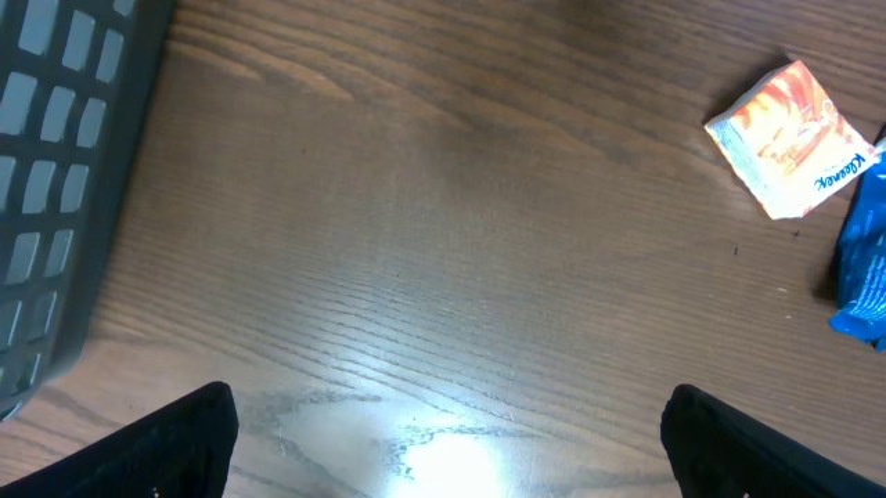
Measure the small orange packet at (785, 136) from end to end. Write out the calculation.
True size ~ 7.4 cm
Edge pixels: (750, 91), (831, 194)
Size in pixels = sqrt((831 - 750)**2 + (194 - 91)**2) = 131 px
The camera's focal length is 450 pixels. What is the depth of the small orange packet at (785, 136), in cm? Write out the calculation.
Distance from the camera = focal length * true size / size in pixels = 450 * 7.4 / 131 = 25.4 cm
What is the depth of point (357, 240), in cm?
29.1
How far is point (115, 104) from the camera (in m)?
0.251
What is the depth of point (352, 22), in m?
0.281
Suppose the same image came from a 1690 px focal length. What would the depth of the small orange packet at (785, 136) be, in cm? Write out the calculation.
Distance from the camera = focal length * true size / size in pixels = 1690 * 7.4 / 131 = 95.5 cm
